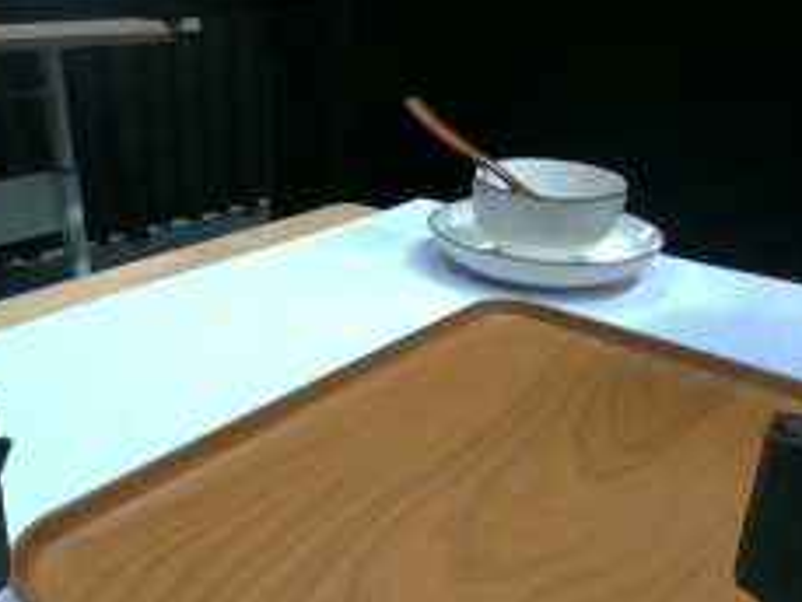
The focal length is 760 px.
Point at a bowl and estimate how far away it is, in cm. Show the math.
Pixel: (544, 225)
Opposite edges: (474, 208), (621, 208)
Size in the image = 621 - 474 = 147 px
Physical size ≈ 10.5 cm
Distance = focal length × physical size / size in the image = 760 × 10.5 / 147 = 54.3 cm
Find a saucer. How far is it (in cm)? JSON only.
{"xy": [625, 253], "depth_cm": 55.9}
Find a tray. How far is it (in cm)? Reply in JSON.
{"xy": [397, 593], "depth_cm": 28.4}
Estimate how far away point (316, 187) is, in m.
1.57
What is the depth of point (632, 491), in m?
0.34
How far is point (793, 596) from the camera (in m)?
0.08
